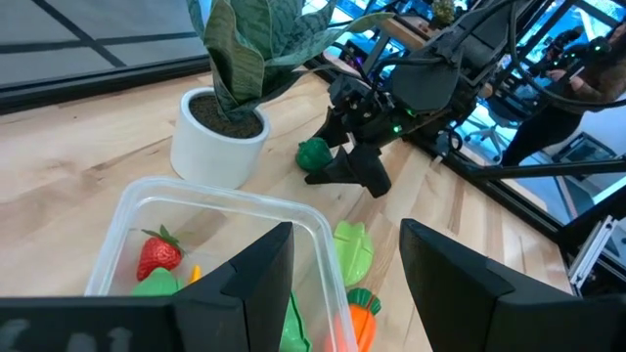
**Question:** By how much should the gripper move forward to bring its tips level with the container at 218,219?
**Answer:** 5.9 inches

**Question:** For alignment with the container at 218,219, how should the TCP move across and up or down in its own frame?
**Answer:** left: 3.8 inches, then down: 2.8 inches

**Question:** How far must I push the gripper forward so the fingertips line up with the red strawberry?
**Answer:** 4.4 inches

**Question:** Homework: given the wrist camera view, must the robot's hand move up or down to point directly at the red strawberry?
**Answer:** down

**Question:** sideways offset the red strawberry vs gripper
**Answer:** left: 5.1 inches

